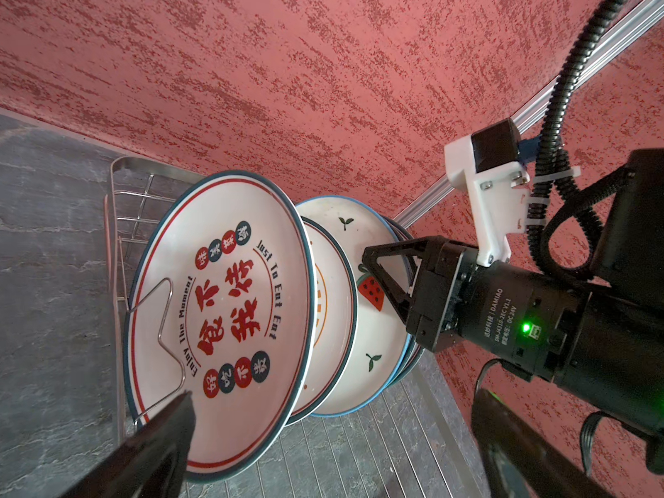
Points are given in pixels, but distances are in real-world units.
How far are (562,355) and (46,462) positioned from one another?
33.2 centimetres

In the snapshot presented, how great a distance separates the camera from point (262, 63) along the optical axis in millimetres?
365

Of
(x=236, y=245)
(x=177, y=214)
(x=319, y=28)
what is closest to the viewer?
(x=236, y=245)

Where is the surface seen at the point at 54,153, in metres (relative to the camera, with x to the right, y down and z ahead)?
(-0.307, -0.099, 0.310)

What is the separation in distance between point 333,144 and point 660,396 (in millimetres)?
480

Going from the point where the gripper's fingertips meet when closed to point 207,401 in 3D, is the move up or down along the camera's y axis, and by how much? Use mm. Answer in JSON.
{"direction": "down", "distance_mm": 53}

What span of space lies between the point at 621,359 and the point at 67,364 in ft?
1.19

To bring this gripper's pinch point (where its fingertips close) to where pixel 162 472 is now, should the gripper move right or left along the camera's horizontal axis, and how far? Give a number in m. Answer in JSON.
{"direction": "left", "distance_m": 0.048}

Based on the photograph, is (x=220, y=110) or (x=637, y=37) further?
(x=637, y=37)

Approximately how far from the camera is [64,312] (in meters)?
0.24

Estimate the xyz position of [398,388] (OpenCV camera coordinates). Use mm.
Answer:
(115, 226, 487)

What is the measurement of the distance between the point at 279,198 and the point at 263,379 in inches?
4.37

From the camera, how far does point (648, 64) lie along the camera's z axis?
513 mm

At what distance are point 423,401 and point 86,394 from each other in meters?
0.49

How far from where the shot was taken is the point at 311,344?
151 mm

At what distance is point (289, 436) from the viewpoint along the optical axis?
315 mm

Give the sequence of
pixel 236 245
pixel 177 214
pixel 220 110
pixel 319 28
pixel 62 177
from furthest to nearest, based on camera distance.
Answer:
1. pixel 220 110
2. pixel 319 28
3. pixel 62 177
4. pixel 177 214
5. pixel 236 245

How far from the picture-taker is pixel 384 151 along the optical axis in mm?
573

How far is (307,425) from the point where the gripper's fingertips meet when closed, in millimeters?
285

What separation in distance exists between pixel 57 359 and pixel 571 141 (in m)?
0.85

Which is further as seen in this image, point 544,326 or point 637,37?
point 637,37

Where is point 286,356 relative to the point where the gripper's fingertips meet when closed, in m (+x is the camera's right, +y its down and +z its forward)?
(-0.028, 0.012, 0.079)

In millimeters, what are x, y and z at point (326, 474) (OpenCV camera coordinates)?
(-6, 240, 319)

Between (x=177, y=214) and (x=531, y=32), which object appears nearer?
(x=177, y=214)

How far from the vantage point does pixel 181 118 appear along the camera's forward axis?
39.0 cm

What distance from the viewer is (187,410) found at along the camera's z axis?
9.1cm

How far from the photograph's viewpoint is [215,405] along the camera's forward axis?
19.9 centimetres
